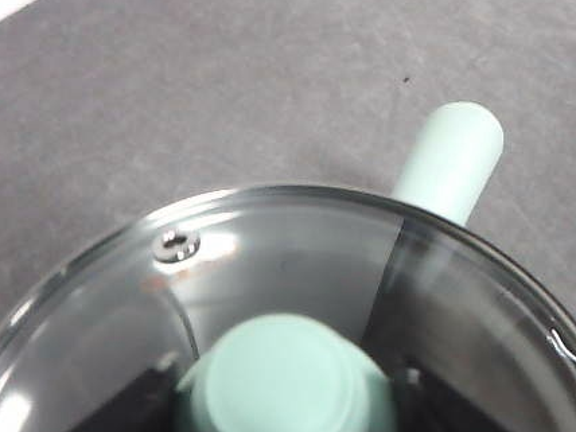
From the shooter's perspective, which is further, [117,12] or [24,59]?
[117,12]

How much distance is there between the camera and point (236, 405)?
100mm

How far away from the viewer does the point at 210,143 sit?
1.300ft

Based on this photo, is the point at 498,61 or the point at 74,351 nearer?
the point at 74,351

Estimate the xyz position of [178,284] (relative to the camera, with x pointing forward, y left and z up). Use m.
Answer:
(0.163, 0.029, -0.018)

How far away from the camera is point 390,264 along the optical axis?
0.547 ft

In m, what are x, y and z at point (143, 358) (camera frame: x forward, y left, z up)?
(0.157, 0.037, -0.037)

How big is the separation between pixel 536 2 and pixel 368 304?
0.41m

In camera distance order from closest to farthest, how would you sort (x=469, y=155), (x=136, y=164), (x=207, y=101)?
(x=469, y=155)
(x=136, y=164)
(x=207, y=101)

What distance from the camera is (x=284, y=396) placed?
0.333 ft

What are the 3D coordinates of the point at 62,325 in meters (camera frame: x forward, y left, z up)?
(0.156, 0.058, -0.028)

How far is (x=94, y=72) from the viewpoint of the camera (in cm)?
43.9

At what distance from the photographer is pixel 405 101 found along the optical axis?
1.367 feet

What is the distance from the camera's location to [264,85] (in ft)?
1.40

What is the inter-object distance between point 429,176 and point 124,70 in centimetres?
28.8

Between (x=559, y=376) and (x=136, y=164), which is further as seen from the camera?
(x=136, y=164)

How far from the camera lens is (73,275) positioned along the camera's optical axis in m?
0.16

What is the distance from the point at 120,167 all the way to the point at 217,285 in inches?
9.45

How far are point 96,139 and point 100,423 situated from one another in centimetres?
33.0

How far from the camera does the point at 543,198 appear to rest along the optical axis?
0.36m

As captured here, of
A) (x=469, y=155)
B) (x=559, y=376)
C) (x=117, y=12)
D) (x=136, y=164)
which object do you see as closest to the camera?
(x=559, y=376)

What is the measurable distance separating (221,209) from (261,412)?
0.08 meters

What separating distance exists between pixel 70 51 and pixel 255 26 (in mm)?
137
